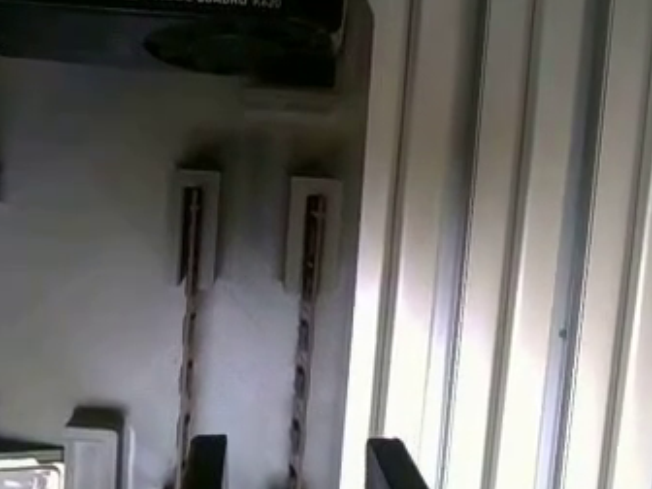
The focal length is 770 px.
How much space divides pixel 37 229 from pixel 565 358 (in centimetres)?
17.8

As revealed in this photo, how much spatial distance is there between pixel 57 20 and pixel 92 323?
0.106 meters

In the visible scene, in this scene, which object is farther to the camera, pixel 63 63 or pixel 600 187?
pixel 600 187

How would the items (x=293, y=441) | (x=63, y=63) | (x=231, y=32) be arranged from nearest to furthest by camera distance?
(x=231, y=32), (x=63, y=63), (x=293, y=441)

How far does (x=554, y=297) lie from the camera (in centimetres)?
26.1

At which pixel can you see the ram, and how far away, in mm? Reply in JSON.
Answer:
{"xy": [303, 311], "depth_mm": 246}

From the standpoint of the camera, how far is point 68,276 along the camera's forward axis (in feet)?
0.789

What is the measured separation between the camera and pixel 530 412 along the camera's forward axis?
266 mm

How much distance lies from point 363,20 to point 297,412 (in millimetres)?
126

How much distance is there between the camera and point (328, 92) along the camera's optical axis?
242 millimetres

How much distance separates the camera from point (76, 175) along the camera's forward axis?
0.237 metres

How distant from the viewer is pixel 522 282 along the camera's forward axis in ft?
0.852

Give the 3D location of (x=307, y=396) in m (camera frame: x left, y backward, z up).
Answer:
(0.006, -0.237, -0.046)

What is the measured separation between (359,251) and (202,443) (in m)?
0.118

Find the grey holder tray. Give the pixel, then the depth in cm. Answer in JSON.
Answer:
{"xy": [53, 311], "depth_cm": 24.1}

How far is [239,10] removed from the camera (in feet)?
0.543

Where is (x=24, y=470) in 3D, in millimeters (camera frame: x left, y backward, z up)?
(97, -240, -73)

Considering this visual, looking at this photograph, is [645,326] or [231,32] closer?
[231,32]

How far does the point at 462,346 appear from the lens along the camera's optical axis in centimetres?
26.0
